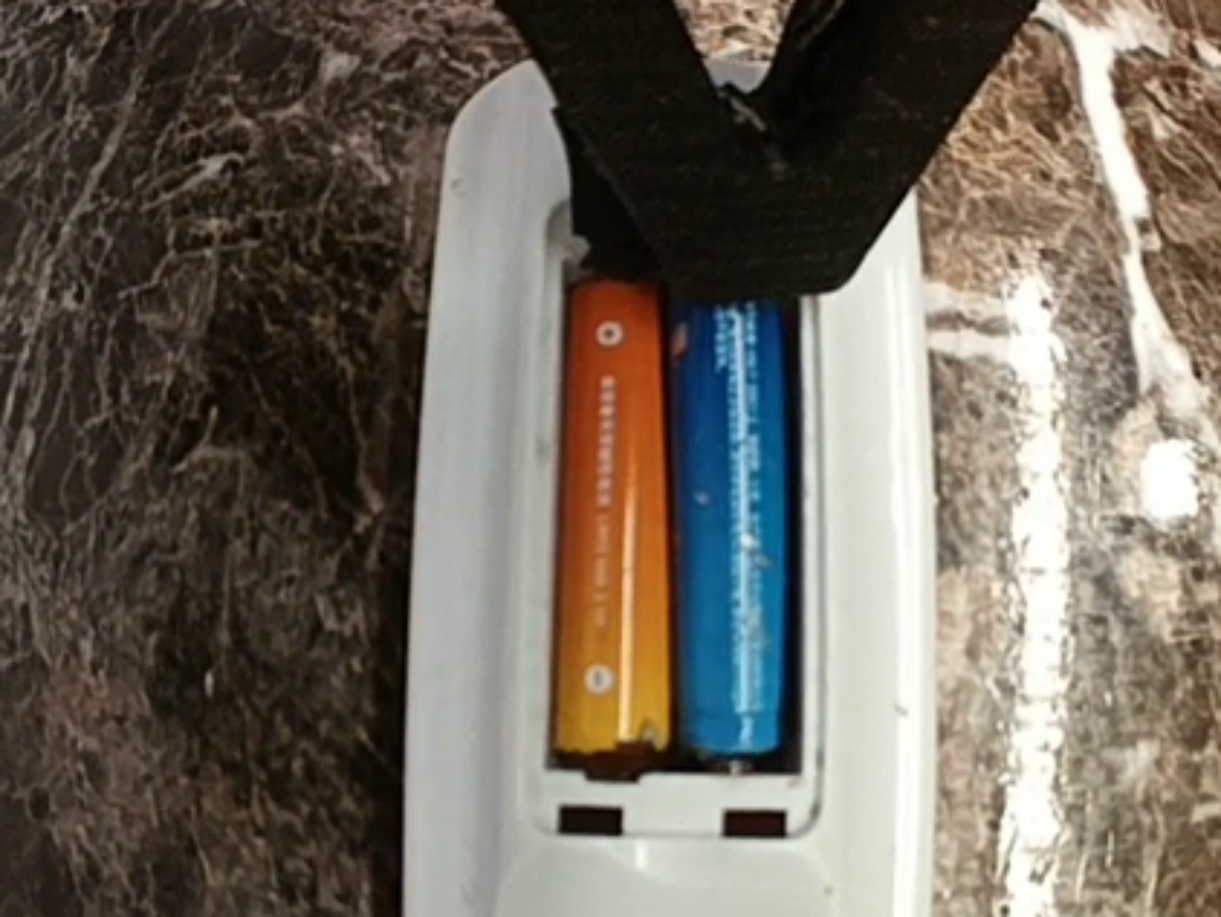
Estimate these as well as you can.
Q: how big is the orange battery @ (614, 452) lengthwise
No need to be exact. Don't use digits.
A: Four centimetres
